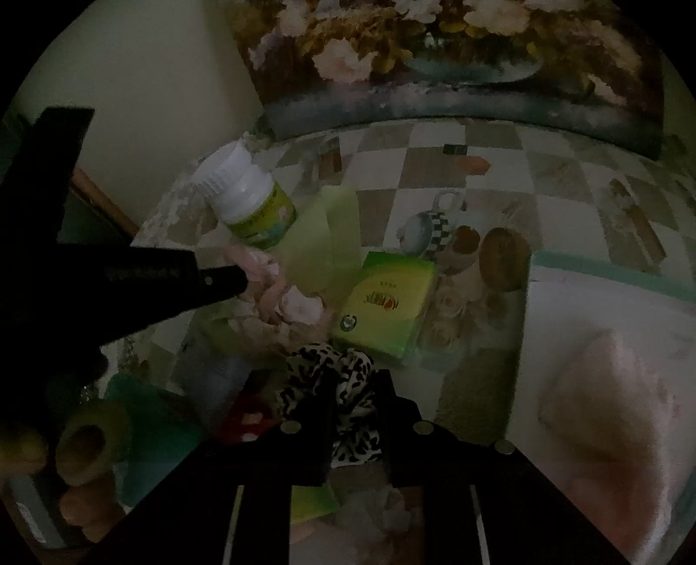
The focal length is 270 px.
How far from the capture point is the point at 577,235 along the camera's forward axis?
15.0 centimetres

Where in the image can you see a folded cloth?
[609, 417]

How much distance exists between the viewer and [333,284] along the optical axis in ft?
0.684

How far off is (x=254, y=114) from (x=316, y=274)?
0.465 meters

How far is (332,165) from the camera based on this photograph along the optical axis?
0.937 ft

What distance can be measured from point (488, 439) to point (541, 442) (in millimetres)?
34

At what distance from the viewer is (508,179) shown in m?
0.193

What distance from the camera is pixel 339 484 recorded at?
143mm

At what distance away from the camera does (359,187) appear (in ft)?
0.821

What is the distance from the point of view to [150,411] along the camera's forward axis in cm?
13.0

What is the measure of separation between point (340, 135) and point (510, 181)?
0.236m

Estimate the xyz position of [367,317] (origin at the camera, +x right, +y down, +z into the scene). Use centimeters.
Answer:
(0.9, 0.7, 16.1)

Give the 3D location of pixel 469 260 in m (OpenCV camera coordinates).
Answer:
(0.083, -0.032, 0.178)

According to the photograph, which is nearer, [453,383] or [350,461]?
[350,461]

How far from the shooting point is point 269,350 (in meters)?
0.192

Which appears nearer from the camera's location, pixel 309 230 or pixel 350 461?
pixel 350 461

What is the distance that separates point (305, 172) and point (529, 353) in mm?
302

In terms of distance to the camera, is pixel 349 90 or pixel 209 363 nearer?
pixel 209 363
